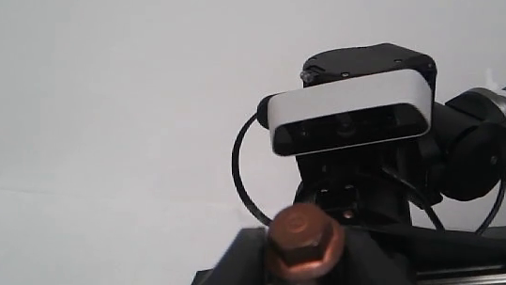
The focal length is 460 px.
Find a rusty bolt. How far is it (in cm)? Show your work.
Pixel: (305, 249)
Edges: (268, 242), (344, 242)
Size in pixels = 344 - 268 = 76 px
Actual size ≈ 1.7 cm
Depth = focal length × actual size / size in pixels = 460 × 1.7 / 76 = 10.3 cm
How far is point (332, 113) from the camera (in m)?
0.207
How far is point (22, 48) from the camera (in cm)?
61.4
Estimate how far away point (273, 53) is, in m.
0.646
